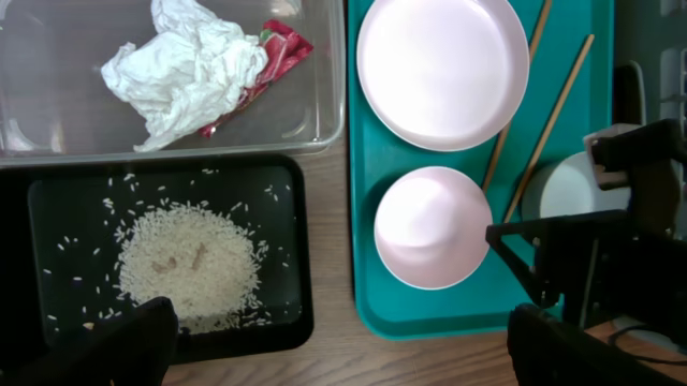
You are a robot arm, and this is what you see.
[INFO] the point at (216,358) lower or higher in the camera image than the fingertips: Lower
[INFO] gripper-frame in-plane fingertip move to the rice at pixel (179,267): Left by 6 in / down by 6 in
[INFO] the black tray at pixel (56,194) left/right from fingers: Left by 11 in
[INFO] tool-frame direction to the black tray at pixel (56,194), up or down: Down
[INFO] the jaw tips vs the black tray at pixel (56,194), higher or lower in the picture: Lower
